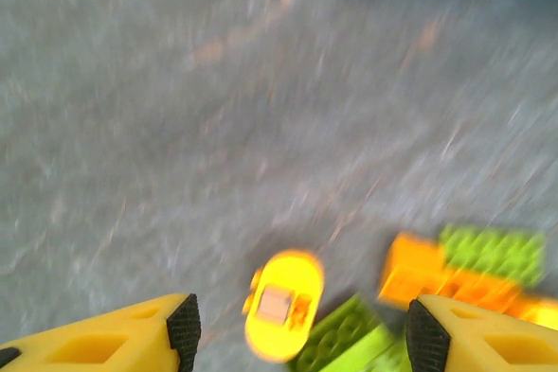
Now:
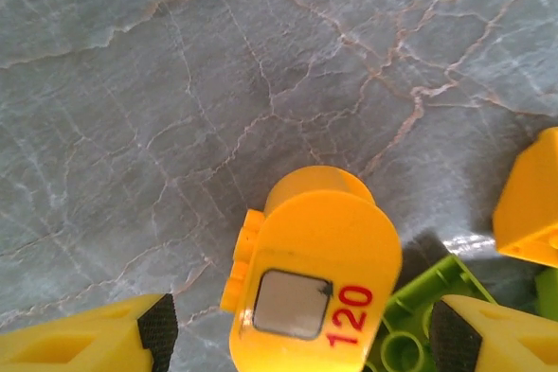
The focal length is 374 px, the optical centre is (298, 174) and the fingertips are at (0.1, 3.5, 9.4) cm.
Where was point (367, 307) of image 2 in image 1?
[309, 304]
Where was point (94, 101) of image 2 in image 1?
[197, 217]
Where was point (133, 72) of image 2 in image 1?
[216, 205]
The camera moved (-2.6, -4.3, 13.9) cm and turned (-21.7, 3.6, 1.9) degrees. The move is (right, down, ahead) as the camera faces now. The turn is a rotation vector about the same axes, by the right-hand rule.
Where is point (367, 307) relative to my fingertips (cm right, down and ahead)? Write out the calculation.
In image 1: (309, 304)
Lens distortion: small
Without the rotation = (309, 304) rotated by (21.7, -3.6, -1.9) degrees = (287, 157)
Shift in y = 157 - 307 = -150 px
Pixels from centre = 157 - 174 = -17 px
Depth = (focal length · move down - pixels from centre · move ahead) / shift = (374 · (-4.3) - (-17) · 13.9) / (-150) = (-1608.2 - (-236.3)) / (-150) = -1371.9 / (-150) = 9.1 cm
Right of the camera = (x - centre x) · depth / focal length = (367 - 298) · 9.1 / 374 = 1.7 cm
Down from the camera = (y - centre y) · depth / focal length = (307 - 174) · 9.1 / 374 = 3.2 cm
Offset = (right, down, depth) - fingertips = (1.7, 3.2, 9.1) - (0.1, 3.5, 9.4) = (1.6, -0.3, -0.3) cm
Between the fingers? yes
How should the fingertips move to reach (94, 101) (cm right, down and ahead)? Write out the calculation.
In image 1: (197, 217)
Lens distortion: small
Without the rotation = (197, 217) rotated by (21.7, -3.6, -1.9) degrees = (167, 76)
Shift in x = 167 - 94 = 73 px
Pixels from centre = 167 - 298 = -131 px
Depth = (focal length · move right - pixels from centre · move ahead) / shift = (374 · (-2.6) - (-131) · 13.9) / 73 = (-972.4 - (-1820.9)) / 73 = 848.5 / 73 = 11.6 cm
Right of the camera = (x - centre x) · depth / focal length = (94 - 298) · 11.6 / 374 = -6.3 cm
Down from the camera = (y - centre y) · depth / focal length = (101 - 174) · 11.6 / 374 = -2.3 cm
Offset = (right, down, depth) - fingertips = (-6.3, -2.3, 11.6) - (0.1, 3.5, 9.4) = (-6.4, -5.8, 2.2) cm
Between the fingers? no
